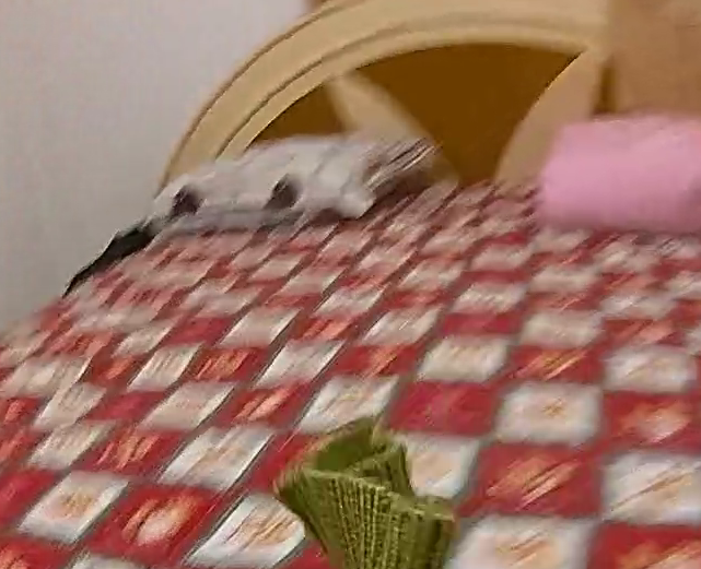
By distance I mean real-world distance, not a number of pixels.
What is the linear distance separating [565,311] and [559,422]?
0.872 ft

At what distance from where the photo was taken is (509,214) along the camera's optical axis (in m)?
1.28

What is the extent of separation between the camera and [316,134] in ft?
5.76

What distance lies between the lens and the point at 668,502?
1.363ft

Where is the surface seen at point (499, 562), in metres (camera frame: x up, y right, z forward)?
(-0.167, 0.091, 0.374)

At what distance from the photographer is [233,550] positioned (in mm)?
434

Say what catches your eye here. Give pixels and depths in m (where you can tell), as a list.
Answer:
- green cuff (389, 566)
- headboard (407, 54): 1.611 m

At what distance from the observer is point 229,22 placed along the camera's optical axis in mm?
1792

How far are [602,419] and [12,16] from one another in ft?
7.61

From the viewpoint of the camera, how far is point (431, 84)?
1.61 metres

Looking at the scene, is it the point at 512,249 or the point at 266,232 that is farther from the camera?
the point at 266,232

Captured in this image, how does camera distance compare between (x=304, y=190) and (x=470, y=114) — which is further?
(x=470, y=114)

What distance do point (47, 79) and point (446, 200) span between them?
4.758ft

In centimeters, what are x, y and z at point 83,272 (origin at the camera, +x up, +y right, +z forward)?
(7.0, -76.4, 184.8)

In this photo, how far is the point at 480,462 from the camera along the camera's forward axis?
0.50 meters

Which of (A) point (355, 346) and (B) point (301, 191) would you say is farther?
(B) point (301, 191)

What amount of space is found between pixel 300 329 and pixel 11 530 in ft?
1.44

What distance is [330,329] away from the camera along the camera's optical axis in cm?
81.9
